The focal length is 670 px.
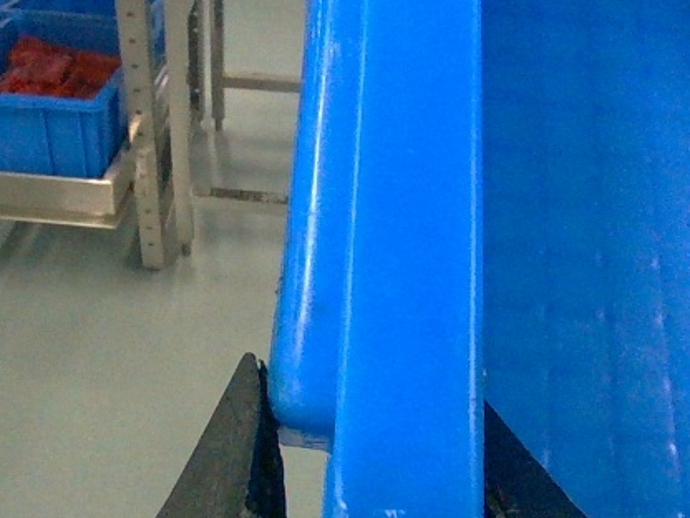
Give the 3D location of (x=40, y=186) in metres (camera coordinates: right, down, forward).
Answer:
(-0.579, -0.138, 1.234)

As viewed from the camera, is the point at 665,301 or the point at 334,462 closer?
the point at 334,462

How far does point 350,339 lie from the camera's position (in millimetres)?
72

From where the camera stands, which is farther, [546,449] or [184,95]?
[184,95]

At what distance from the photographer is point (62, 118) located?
1.180 meters

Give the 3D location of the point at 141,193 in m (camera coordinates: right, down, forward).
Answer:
(-0.432, -0.140, 1.398)

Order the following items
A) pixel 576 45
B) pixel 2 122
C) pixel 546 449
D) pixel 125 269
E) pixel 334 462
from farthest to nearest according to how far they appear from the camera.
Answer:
pixel 125 269
pixel 2 122
pixel 576 45
pixel 546 449
pixel 334 462

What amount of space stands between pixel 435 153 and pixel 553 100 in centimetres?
21.3

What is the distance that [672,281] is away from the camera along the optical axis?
253 mm

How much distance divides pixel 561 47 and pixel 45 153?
1150mm

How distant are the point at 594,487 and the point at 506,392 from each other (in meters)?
0.039

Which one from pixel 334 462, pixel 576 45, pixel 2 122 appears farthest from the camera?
pixel 2 122

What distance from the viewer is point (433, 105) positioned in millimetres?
80

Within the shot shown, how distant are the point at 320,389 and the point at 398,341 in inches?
0.42

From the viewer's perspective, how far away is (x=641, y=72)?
0.279 metres

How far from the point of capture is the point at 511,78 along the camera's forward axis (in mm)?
274

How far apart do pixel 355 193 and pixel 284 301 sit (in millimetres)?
15

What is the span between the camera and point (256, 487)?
8.2 centimetres

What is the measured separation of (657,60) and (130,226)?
1540mm

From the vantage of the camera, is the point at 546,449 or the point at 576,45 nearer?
the point at 546,449

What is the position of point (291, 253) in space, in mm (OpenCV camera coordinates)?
(-6, -1, 80)

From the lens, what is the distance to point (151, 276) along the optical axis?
154.5cm

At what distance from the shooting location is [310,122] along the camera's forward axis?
8.4cm
